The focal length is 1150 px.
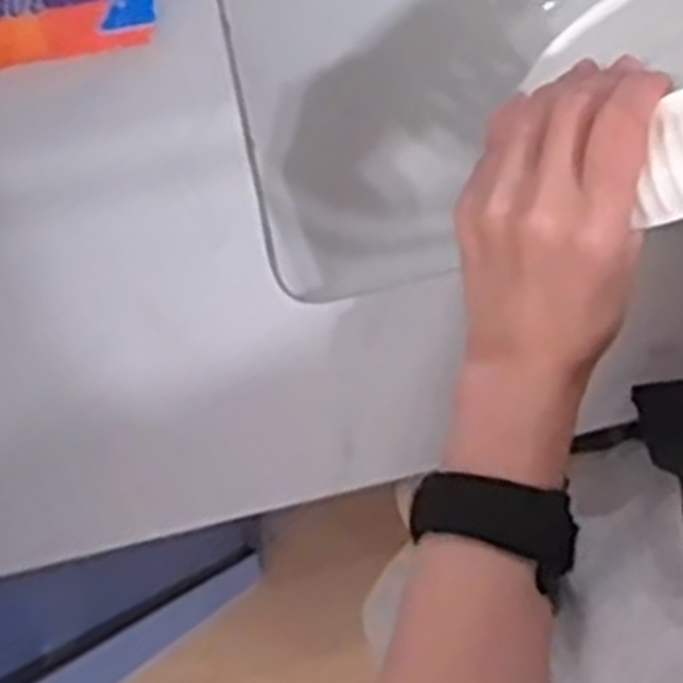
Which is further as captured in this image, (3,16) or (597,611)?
(3,16)

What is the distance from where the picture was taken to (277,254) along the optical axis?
606mm

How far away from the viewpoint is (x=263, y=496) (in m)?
0.57

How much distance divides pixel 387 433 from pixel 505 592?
6.29 inches

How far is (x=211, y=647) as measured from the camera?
144.0cm

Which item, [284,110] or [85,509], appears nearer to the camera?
[85,509]

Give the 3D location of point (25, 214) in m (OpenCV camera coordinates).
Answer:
(-0.157, -0.065, 0.599)

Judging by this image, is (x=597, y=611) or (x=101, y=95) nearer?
(x=597, y=611)

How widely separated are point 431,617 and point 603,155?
168 mm

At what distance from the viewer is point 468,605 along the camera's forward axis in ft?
1.32

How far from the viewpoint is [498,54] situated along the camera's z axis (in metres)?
0.72

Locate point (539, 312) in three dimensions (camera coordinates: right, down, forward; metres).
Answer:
(0.074, -0.011, 0.427)

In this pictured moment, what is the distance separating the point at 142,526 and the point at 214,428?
0.05m

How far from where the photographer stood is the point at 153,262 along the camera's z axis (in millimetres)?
593

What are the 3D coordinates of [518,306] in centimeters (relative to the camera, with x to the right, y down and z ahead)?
(6.6, -1.3, 42.8)

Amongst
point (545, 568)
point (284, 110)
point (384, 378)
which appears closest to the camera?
point (545, 568)

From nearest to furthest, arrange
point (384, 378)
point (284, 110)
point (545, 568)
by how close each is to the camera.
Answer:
point (545, 568) → point (384, 378) → point (284, 110)

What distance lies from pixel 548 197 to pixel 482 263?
42 mm

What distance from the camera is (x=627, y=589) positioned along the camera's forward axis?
1.369ft

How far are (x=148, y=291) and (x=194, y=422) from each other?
6.9cm

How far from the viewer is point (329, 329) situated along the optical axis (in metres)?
0.57

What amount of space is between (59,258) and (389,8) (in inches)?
12.44

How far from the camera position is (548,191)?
0.41 m
